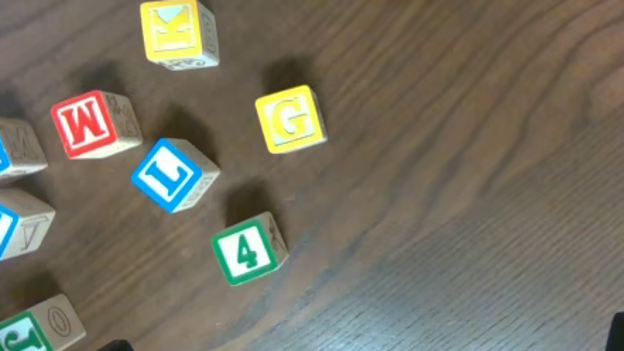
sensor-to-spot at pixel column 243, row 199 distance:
28.4 centimetres
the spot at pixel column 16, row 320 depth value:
27.1 centimetres
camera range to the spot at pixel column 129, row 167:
29.2 centimetres
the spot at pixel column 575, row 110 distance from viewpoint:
25.9 centimetres
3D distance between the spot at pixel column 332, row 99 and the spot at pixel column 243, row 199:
8.1 centimetres
